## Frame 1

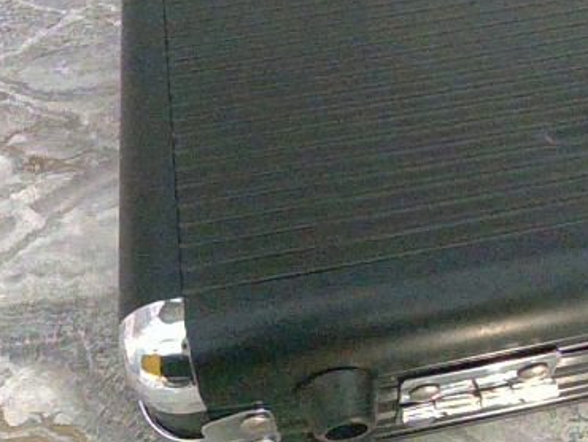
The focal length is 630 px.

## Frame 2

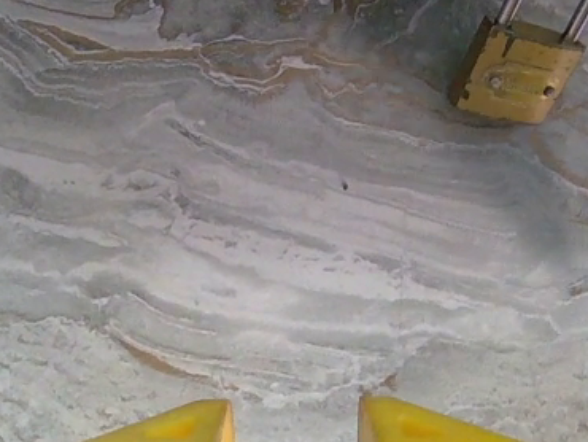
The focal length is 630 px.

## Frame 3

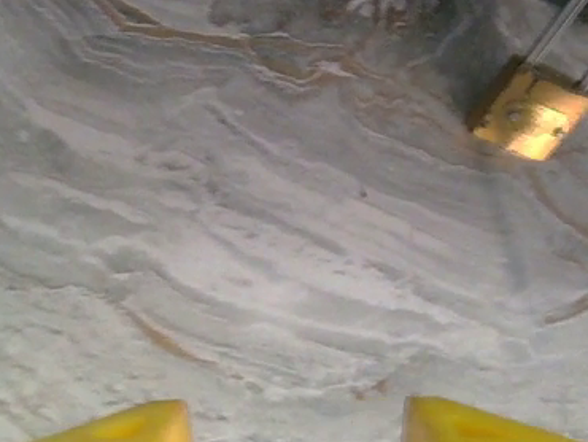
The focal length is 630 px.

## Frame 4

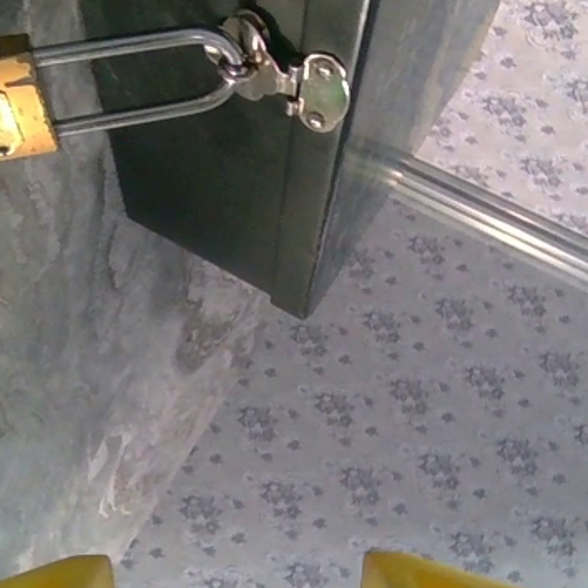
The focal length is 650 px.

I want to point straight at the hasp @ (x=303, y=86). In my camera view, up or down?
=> up
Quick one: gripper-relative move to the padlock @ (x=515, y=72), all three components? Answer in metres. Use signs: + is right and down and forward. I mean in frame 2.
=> [+0.061, -0.029, +0.100]
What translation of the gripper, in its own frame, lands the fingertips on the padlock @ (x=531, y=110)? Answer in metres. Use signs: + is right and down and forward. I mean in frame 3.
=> [+0.070, -0.016, +0.107]
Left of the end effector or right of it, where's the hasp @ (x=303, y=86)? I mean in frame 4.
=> right
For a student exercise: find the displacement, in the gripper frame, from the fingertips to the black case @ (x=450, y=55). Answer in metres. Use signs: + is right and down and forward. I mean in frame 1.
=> [+0.036, -0.040, +0.074]
